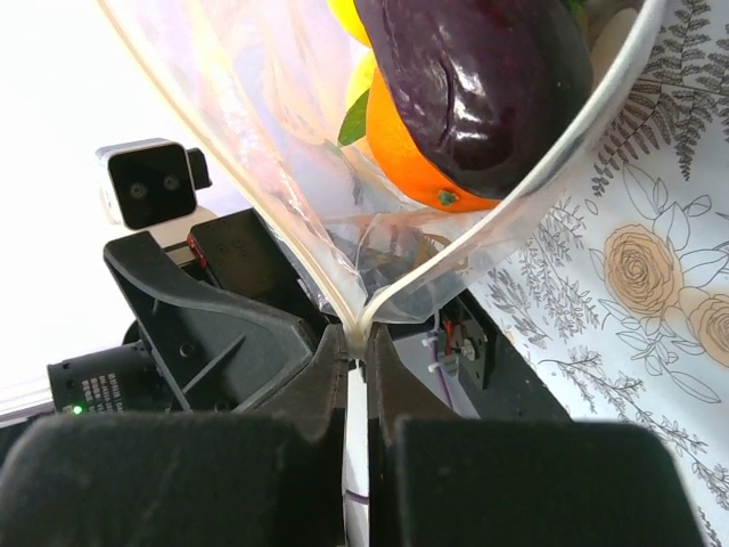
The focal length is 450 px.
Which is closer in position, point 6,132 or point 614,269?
point 614,269

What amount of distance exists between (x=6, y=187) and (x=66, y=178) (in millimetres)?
69

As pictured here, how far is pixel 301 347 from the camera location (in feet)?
0.471

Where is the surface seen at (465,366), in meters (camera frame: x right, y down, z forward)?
(0.092, 0.080, 0.409)

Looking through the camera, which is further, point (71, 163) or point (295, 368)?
point (71, 163)

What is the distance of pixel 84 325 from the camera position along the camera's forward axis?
0.682 m

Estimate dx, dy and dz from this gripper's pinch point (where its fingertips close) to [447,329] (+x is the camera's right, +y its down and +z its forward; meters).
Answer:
(0.080, 0.030, 0.279)

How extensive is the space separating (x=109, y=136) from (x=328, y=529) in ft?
2.043

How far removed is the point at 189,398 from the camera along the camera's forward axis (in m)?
0.184

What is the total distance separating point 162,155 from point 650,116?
0.226 meters

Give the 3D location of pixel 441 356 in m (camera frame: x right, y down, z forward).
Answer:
(0.081, 0.082, 0.474)

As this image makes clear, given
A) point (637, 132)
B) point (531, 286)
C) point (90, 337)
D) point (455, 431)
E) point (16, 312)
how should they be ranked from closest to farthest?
point (455, 431) → point (637, 132) → point (531, 286) → point (16, 312) → point (90, 337)

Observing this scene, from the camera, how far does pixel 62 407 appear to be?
9.07 inches

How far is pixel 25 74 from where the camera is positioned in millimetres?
499

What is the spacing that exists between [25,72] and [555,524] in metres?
0.660

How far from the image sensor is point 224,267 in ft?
0.746

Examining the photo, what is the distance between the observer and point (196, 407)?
0.608ft

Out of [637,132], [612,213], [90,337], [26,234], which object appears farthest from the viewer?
[90,337]

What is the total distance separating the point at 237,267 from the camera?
23.1 centimetres

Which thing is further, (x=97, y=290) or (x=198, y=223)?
(x=97, y=290)

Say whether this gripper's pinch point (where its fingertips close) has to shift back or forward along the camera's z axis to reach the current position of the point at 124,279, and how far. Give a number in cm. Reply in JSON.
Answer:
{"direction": "forward", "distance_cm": 4.9}

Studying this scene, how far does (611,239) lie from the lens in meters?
0.195

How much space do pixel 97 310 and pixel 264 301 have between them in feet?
1.886

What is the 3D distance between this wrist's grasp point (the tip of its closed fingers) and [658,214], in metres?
0.122

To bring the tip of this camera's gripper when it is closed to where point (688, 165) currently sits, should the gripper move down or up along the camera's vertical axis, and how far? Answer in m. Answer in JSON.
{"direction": "up", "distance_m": 0.058}

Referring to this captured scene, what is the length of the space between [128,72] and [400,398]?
0.592 m

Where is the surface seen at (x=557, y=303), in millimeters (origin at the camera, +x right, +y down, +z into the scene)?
(107, 14, 248)
